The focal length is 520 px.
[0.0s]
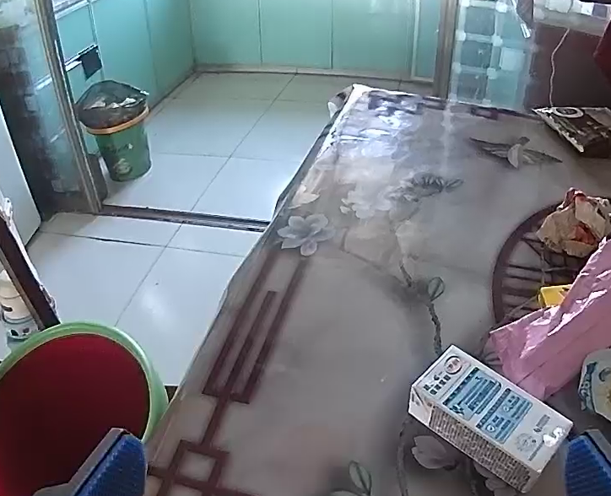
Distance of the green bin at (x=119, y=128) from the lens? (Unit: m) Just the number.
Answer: 1.91
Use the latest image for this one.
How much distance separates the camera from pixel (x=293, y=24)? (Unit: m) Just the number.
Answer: 2.64
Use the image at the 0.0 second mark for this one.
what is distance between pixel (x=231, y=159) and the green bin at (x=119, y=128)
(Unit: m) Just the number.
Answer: 0.49
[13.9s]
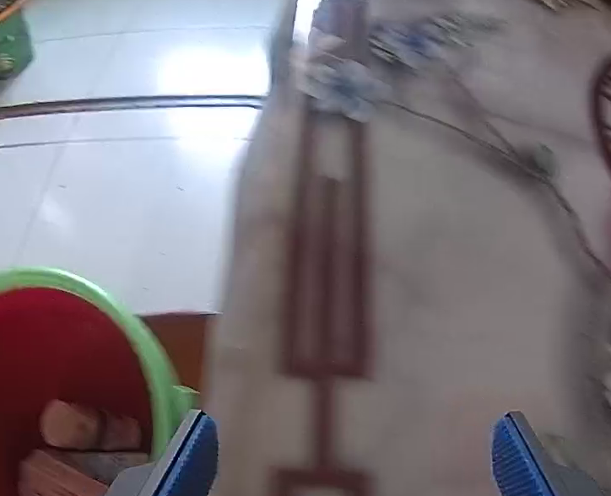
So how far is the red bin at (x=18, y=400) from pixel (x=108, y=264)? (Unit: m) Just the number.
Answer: 0.76
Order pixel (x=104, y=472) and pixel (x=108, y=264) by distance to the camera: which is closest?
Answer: pixel (x=104, y=472)
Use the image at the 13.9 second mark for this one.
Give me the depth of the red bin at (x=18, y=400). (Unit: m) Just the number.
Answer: 0.42
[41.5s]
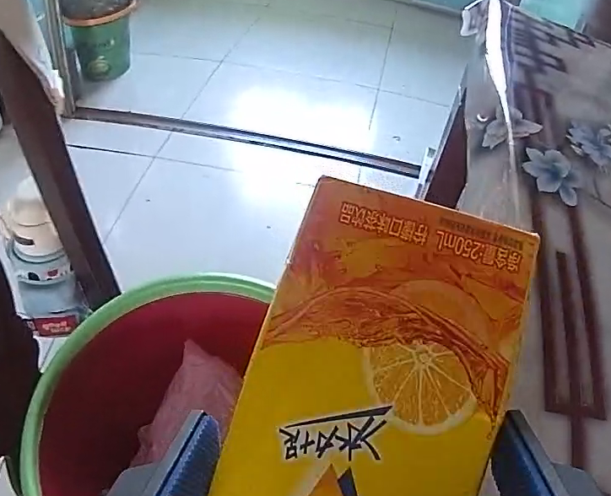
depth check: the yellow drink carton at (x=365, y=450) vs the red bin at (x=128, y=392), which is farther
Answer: red bin
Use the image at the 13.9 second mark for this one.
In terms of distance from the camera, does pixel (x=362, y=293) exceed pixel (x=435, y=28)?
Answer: no
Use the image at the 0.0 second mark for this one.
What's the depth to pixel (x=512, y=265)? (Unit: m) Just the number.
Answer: 0.50
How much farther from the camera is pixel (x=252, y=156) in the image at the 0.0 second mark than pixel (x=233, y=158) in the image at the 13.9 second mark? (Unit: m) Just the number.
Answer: 0.80
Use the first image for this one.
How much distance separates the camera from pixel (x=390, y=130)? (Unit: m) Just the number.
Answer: 0.71
